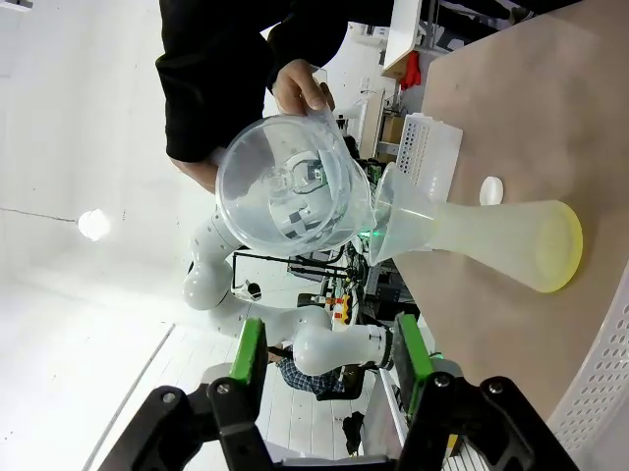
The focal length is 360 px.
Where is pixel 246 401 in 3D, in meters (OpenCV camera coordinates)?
(-0.021, 0.048, 0.097)

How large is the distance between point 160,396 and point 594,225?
39.0 cm

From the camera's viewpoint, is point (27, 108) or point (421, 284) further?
point (27, 108)

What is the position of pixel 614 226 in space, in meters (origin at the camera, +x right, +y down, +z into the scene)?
(0.287, -0.014, 0.256)

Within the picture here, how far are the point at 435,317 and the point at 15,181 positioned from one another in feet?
21.35

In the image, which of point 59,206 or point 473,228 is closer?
point 473,228

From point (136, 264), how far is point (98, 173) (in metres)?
1.52

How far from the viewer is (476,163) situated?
58.1 centimetres

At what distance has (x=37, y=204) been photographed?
4.63m

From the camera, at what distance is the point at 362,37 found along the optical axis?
142.63 inches

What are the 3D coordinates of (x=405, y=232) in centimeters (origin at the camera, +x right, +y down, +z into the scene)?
(8.1, -0.8, 31.6)

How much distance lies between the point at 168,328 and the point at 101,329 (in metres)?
0.84

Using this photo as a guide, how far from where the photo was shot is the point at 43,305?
3585mm

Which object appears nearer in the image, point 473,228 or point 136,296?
point 473,228

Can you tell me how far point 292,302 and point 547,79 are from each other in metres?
4.60

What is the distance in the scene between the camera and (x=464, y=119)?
64.3 centimetres

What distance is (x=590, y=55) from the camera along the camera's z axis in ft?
0.92

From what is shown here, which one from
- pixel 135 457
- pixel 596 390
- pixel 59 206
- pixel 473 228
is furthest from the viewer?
pixel 59 206

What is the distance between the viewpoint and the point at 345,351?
35.63 inches

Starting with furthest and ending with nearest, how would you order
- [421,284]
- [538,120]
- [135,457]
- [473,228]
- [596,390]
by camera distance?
[421,284] > [538,120] > [473,228] > [596,390] > [135,457]

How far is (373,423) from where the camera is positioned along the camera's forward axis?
1.24 meters

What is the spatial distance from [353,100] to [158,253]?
360.7 centimetres

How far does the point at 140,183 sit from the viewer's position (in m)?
4.65
